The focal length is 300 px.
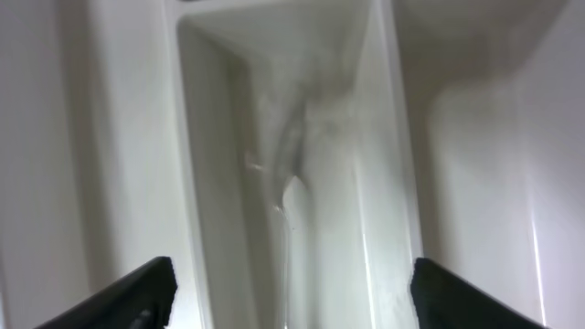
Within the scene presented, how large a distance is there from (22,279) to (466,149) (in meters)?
0.263

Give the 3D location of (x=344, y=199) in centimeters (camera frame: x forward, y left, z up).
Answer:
(18.5, -3.4, -2.3)

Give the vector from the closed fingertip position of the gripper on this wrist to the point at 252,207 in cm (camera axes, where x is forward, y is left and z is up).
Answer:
(8.9, 2.3, 0.7)

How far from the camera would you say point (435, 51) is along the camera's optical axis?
0.181 m

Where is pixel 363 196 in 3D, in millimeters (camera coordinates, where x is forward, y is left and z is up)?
(182, -45, -21)

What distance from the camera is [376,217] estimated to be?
0.568 feet

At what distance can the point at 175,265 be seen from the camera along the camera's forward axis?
189 mm

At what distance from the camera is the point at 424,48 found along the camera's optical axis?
0.594ft

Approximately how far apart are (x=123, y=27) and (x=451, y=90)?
209 mm

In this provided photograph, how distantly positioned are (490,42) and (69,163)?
272 mm

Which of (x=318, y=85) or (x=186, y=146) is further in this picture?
(x=318, y=85)

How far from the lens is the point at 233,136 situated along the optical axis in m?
0.181

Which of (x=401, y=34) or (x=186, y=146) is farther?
(x=401, y=34)

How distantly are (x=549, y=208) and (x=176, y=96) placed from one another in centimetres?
21.4

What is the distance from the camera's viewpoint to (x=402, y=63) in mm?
182

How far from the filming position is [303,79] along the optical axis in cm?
18.4

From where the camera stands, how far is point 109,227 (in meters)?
0.190

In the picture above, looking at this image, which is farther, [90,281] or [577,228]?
[90,281]

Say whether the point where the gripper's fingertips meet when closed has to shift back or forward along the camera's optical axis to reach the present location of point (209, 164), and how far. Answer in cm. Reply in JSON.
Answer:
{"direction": "forward", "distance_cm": 6.6}

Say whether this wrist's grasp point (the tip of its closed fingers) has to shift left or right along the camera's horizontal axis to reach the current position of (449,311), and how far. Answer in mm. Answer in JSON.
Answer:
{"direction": "right", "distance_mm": 40}

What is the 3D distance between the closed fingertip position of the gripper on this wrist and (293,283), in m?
0.100

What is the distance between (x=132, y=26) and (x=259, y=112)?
3.86 inches

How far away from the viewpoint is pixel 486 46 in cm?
17.8

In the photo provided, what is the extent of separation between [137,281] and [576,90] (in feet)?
0.681

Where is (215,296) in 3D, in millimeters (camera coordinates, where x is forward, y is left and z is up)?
(155, 39, -70)
